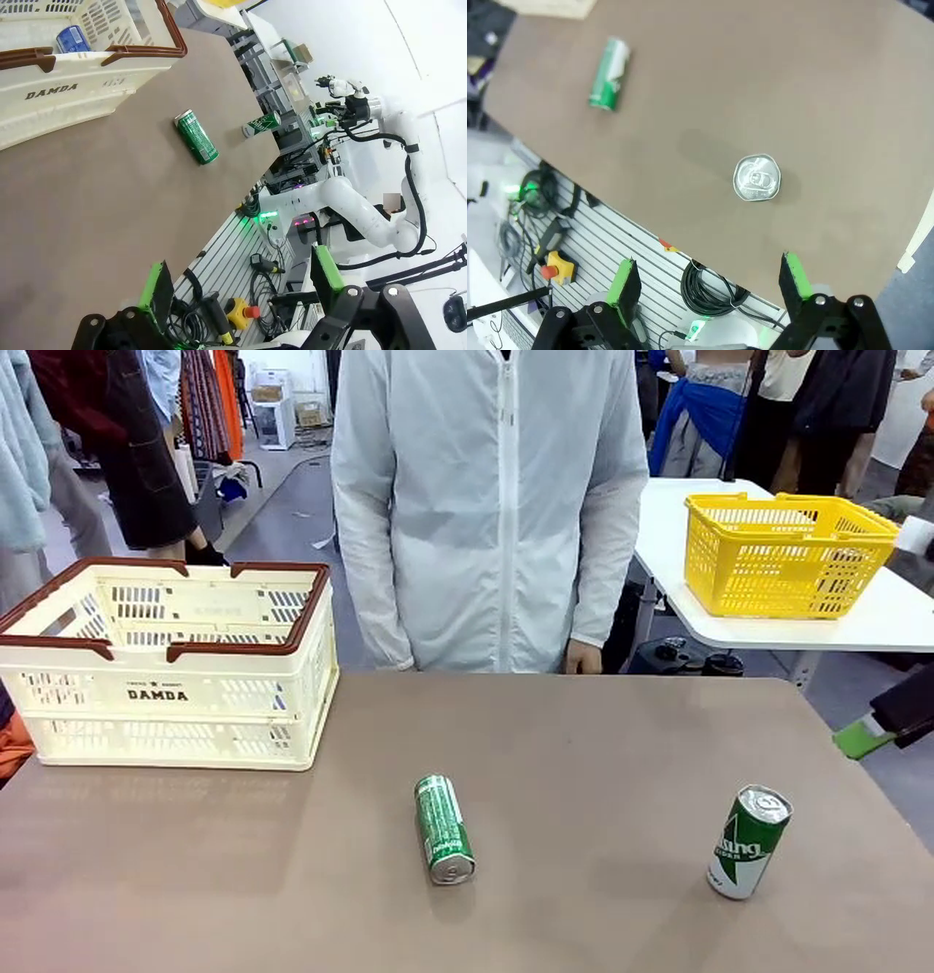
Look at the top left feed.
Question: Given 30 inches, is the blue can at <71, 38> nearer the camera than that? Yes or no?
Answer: Yes.

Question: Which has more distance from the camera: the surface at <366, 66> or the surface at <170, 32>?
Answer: The surface at <366, 66>.

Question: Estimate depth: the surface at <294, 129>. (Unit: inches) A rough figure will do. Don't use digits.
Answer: One hundred eleven inches.

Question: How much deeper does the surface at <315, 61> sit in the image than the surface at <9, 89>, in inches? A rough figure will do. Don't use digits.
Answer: One hundred twenty-nine inches.

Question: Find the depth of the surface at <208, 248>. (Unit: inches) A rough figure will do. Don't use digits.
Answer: Thirty-two inches.

